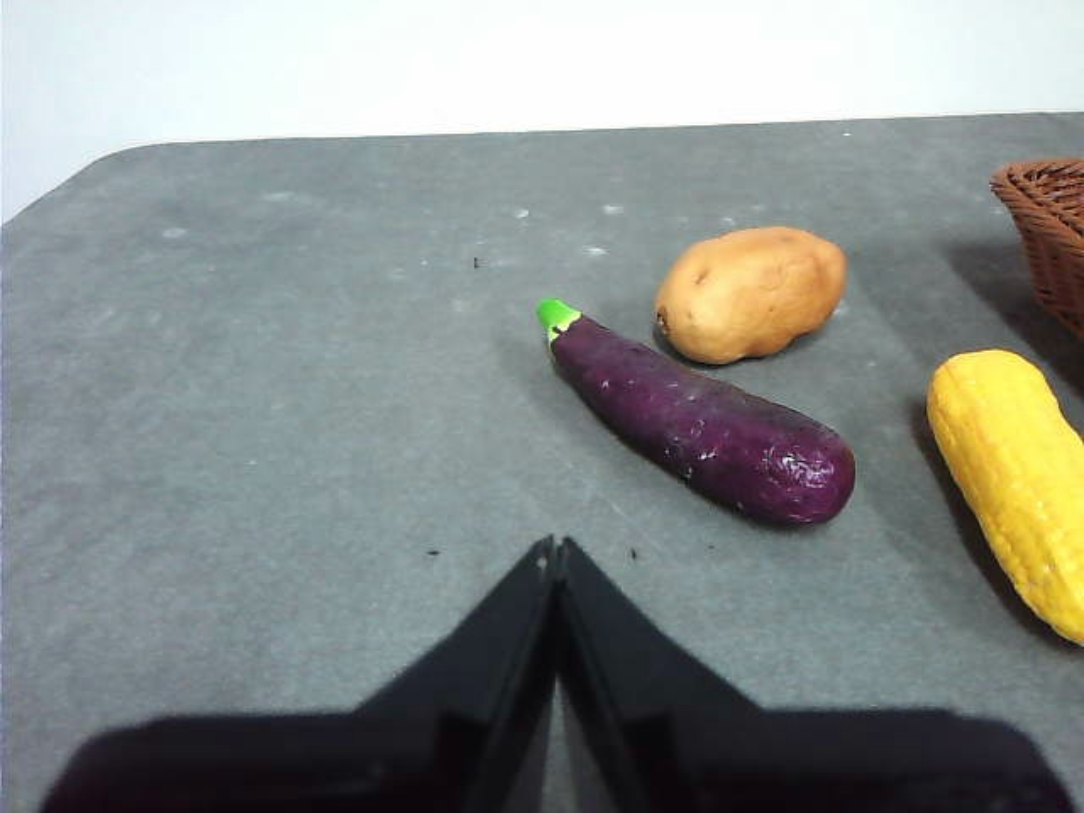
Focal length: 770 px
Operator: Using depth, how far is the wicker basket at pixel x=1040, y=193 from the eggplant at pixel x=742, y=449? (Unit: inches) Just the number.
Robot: 9.2
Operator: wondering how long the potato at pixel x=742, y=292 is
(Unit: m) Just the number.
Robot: 0.093
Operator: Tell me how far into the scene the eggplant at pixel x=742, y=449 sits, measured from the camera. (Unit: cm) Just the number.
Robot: 26.9
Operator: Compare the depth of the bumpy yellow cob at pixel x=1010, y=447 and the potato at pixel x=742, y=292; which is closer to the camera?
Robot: bumpy yellow cob
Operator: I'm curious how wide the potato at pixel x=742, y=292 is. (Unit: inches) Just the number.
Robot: 2.4
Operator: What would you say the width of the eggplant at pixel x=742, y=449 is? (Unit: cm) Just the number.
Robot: 4.0
